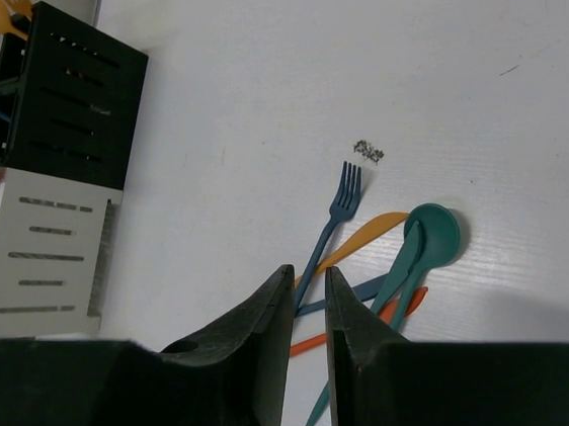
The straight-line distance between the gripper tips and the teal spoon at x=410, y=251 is 148 mm.
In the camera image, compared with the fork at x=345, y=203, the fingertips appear lower.
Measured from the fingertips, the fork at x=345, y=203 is 181 mm away.
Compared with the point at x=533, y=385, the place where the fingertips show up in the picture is higher.
